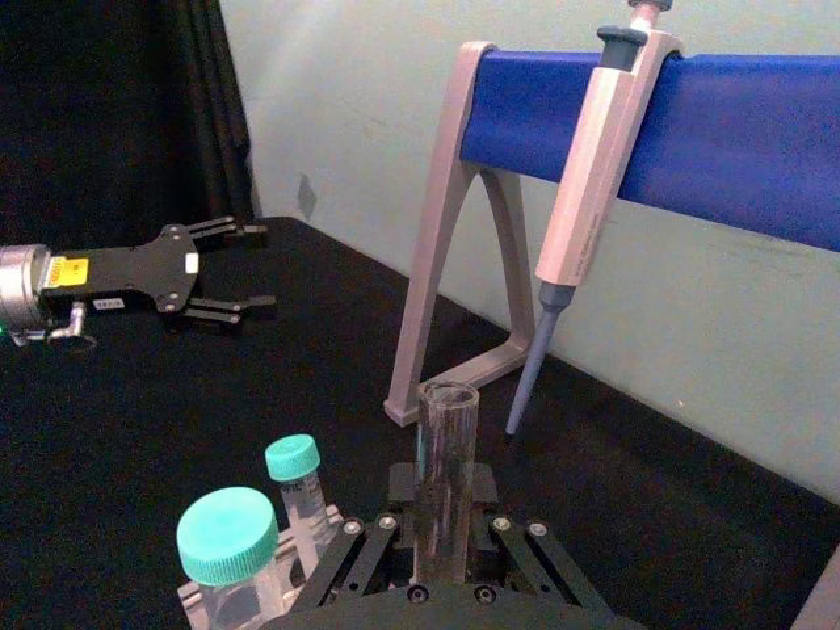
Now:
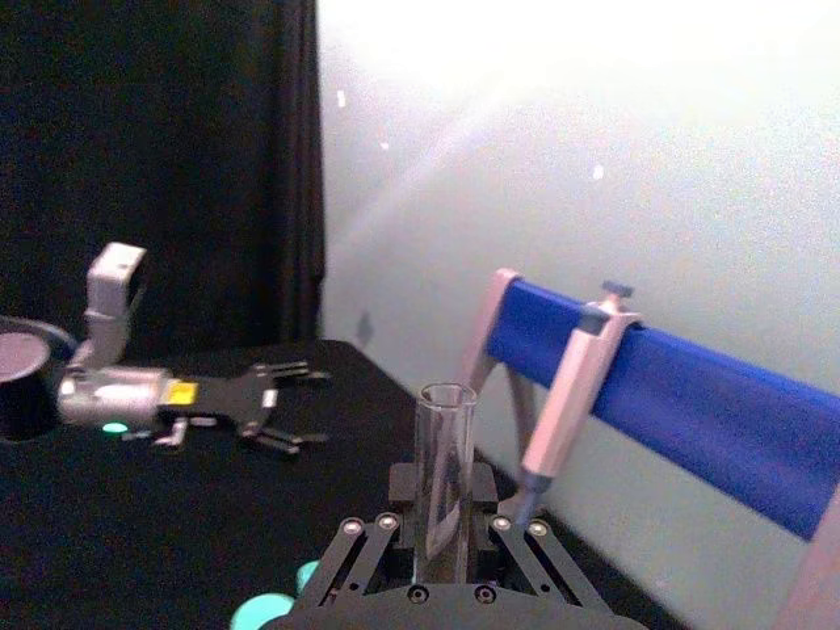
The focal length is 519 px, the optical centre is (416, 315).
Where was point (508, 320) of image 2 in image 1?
[485, 109]
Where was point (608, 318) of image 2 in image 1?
[643, 40]
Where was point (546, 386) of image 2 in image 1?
[550, 177]
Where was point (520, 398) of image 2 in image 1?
[506, 218]
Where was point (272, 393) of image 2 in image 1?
[194, 256]
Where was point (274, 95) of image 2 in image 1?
out of view
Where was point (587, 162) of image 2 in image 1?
out of view
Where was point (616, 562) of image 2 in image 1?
[629, 390]
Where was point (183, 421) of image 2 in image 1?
[80, 307]
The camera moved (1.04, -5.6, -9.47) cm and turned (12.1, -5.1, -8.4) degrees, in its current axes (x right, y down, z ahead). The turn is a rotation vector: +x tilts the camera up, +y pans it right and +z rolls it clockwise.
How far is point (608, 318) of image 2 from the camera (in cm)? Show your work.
In image 1: (643, 40)
Lens distortion: small
With the camera's turn undone = (643, 40) rotated by (-12.1, 5.1, 8.4) degrees = (709, 196)
Shift in y = 196 - 318 = -122 px
Pixels from centre = 196 - 315 = -119 px
Depth = (focal length · move down - pixels from centre · move ahead) / shift = (519 · (-5.6) - (-119) · (-9.47)) / (-122) = (-2906.4 - 1126.93) / (-122) = -4033.33 / (-122) = 33.1 cm
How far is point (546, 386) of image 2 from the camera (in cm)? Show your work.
In image 1: (550, 177)
Lens distortion: small
With the camera's turn undone = (550, 177) rotated by (-12.1, 5.1, 8.4) degrees = (607, 311)
Shift in y = 311 - 386 = -75 px
Pixels from centre = 311 - 315 = -4 px
Depth = (focal length · move down - pixels from centre · move ahead) / shift = (519 · (-5.6) - (-4) · (-9.47)) / (-75) = (-2906.4 - 37.88) / (-75) = -2944.28 / (-75) = 39.3 cm
